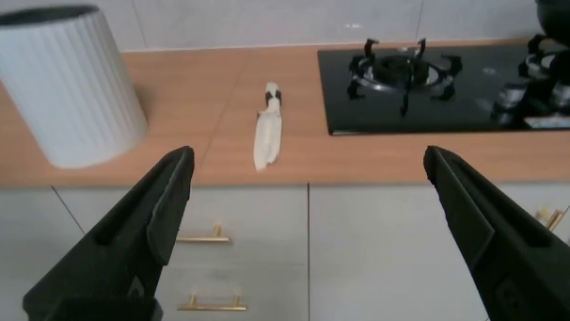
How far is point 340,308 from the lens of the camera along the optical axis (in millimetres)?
795

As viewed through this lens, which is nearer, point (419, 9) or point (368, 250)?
point (368, 250)

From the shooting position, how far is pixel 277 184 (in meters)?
0.463

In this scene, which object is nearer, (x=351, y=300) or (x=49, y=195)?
(x=49, y=195)

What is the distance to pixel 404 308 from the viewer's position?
30.98 inches

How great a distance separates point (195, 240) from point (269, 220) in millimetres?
152

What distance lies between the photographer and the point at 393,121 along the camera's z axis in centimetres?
48.5

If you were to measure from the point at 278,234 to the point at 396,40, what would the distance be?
2.226 ft

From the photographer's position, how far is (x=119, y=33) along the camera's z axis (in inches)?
36.18

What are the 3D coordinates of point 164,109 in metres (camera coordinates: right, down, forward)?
(-0.217, -0.091, 0.548)

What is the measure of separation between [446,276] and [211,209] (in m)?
0.534

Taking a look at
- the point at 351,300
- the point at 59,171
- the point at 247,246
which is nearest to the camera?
the point at 59,171

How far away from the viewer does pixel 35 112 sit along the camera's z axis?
1.349 feet

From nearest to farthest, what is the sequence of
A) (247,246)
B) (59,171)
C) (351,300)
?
(59,171) < (247,246) < (351,300)

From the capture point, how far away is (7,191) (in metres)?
0.504

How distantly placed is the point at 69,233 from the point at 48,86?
0.326m

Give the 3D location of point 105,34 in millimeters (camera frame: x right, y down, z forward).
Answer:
(-252, -177, 428)

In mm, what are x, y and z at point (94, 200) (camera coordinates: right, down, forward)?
(-319, 66, 511)

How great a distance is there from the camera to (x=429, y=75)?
608 mm

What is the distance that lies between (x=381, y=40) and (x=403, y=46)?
0.070 metres

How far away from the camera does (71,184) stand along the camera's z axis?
0.468 m

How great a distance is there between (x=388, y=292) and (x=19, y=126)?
823mm

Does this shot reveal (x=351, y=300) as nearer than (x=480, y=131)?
No
